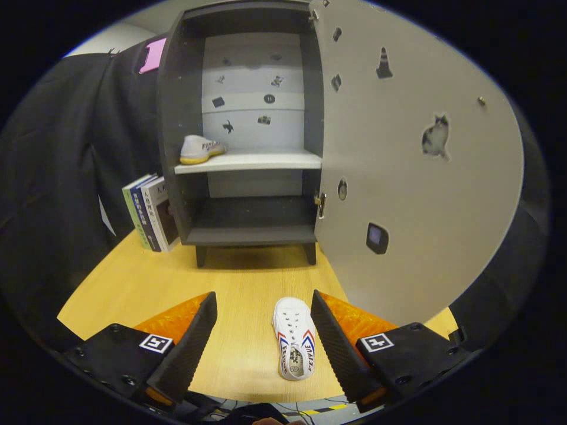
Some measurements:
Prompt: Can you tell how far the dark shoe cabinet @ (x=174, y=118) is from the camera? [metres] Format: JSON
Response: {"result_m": 0.344}

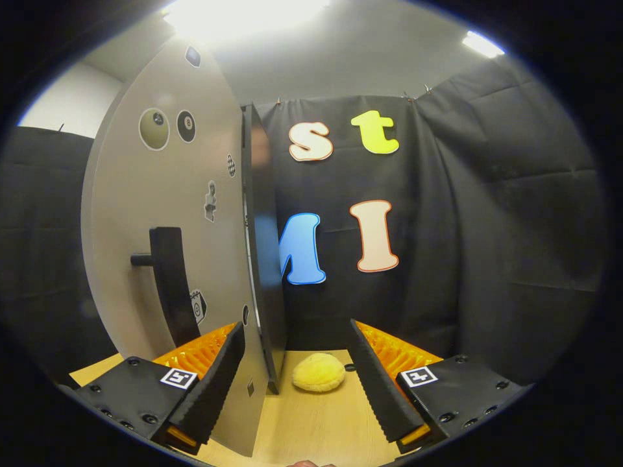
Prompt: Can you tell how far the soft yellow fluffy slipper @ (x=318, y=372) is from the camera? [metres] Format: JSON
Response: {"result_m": 0.500}

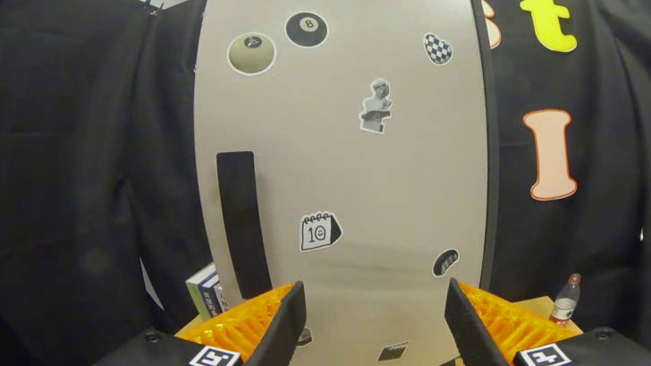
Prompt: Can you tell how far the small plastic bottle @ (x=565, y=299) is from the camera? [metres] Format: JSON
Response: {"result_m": 0.472}

